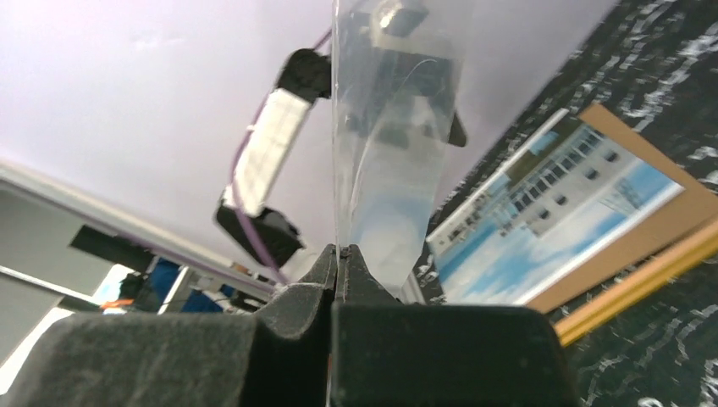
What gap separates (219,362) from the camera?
3.0 centimetres

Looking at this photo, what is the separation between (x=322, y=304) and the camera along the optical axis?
0.08 metres

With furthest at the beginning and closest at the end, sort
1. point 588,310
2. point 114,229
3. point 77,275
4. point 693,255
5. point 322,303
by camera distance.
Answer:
point 77,275
point 114,229
point 588,310
point 693,255
point 322,303

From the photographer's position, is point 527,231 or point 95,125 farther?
point 95,125

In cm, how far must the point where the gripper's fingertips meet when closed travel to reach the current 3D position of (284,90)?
39.2

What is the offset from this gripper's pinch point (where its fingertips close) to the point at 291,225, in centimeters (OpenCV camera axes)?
(-10.1, 1.2, 44.2)

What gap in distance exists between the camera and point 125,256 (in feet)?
3.17

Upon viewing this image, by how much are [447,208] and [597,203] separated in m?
0.36

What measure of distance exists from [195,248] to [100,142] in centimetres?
31.0

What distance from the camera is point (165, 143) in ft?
2.56

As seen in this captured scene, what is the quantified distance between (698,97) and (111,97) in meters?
1.00

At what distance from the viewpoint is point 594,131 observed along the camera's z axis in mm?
623

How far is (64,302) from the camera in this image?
2.64m

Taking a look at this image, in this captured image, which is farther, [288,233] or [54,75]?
[54,75]

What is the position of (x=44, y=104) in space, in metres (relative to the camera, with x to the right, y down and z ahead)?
(-0.628, -0.204, 0.723)

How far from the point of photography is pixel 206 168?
2.676 feet

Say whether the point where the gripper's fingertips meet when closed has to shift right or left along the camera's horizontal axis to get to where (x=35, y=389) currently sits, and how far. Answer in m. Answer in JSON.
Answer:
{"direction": "left", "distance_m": 0.018}

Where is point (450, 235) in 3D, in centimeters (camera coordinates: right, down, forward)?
(20.1, 6.2, 81.7)

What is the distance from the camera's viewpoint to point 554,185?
2.102 ft

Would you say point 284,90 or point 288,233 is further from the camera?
point 288,233

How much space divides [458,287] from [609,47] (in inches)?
21.44

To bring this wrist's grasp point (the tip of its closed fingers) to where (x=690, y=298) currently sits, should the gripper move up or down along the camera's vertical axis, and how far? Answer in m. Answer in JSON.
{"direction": "down", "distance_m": 0.085}

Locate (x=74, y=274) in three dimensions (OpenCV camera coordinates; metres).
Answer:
(-2.153, 0.506, 2.746)

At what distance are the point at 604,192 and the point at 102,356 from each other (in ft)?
2.14

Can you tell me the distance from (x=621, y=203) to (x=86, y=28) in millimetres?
945

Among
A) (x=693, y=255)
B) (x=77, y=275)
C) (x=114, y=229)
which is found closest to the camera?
(x=693, y=255)

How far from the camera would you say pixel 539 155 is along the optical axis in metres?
0.71
